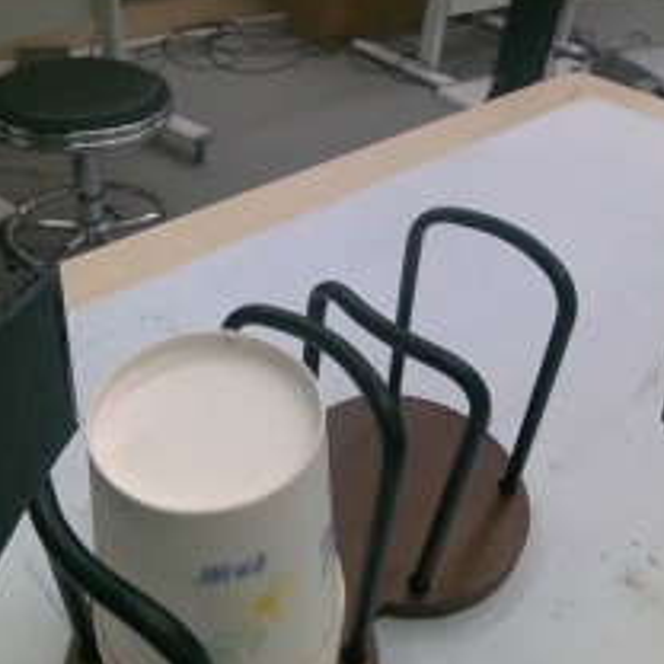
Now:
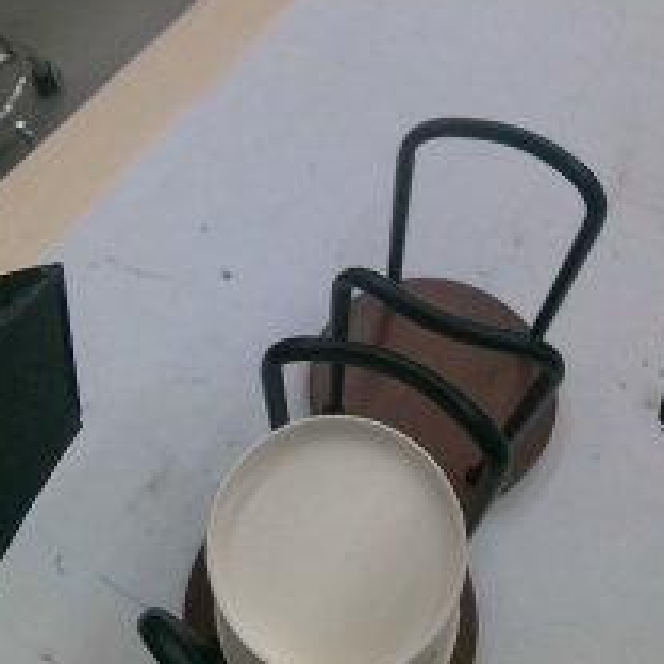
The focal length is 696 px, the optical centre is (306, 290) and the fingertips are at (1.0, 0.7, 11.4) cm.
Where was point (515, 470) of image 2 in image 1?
[451, 586]
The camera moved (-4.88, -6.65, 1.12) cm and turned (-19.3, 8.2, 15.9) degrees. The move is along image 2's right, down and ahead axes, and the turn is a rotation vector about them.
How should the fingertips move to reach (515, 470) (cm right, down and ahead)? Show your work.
In image 1: (451, 586)
Lens distortion: small
Corrected for the turn = (451, 586) rotated by (19.3, -8.2, -15.9) degrees = (381, 302)
Shift in y = 302 - 470 = -168 px
Pixels from centre = 302 - 290 = 12 px
Depth = (focal length × move down - pixels from centre × move ahead) / shift = (696 × (-6.65) - 12 × 1.12) / (-168) = (-4628.4 - 13.44) / (-168) = -4641.84 / (-168) = 27.6 cm
Right of the camera = (x - centre x) × depth / focal length = (515 - 306) × 27.6 / 696 = 8.3 cm
Down from the camera = (y - centre y) × depth / focal length = (470 - 290) × 27.6 / 696 = 7.1 cm
Offset = (right, down, depth) - fingertips = (8.3, 7.1, 27.6) - (1.0, 0.7, 11.4) = (7.3, 6.4, 16.2) cm
Would the fingertips close on that exact spot? no
